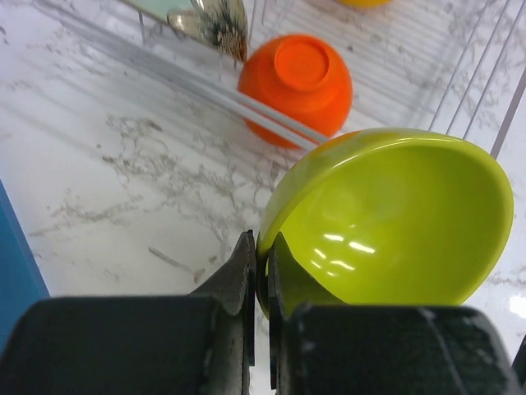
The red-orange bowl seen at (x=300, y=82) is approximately 7 centimetres in width.
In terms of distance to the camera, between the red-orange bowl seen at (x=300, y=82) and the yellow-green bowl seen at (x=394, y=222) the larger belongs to the red-orange bowl.
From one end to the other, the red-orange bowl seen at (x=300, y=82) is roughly 10 centimetres.
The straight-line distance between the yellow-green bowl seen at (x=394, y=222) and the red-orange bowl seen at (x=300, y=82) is 15 centimetres.
